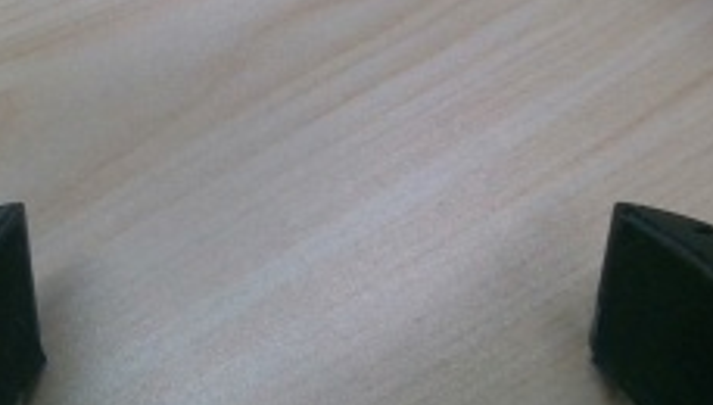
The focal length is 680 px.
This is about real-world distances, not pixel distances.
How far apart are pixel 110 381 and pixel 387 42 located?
0.262 ft

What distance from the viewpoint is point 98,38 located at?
0.12 m

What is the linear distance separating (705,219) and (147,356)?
95 millimetres

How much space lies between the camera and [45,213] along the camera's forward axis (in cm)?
10.6

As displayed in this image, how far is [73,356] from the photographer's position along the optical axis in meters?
0.10

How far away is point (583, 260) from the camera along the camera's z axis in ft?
0.38

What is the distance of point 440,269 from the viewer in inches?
4.40

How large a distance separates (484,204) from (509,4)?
0.05 metres

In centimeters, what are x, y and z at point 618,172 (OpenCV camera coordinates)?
(4.5, -0.5, 12.6)

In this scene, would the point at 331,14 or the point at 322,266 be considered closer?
the point at 322,266

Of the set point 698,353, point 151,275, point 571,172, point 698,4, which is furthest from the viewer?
point 698,4

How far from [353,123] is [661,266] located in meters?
0.06

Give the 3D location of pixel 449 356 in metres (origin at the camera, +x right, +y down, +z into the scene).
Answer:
(0.013, 0.023, 0.105)

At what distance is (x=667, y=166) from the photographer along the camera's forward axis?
12.8cm

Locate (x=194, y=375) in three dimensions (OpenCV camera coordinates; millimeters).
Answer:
(-24, 26, 98)

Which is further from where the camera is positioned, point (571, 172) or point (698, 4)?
point (698, 4)

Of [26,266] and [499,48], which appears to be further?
[499,48]

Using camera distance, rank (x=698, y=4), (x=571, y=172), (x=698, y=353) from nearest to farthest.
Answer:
(x=698, y=353)
(x=571, y=172)
(x=698, y=4)

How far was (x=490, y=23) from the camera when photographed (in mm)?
138

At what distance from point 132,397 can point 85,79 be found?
60 millimetres

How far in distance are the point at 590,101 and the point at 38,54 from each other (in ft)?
0.34

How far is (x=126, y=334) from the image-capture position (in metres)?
0.10

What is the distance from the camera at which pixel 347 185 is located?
0.381 ft
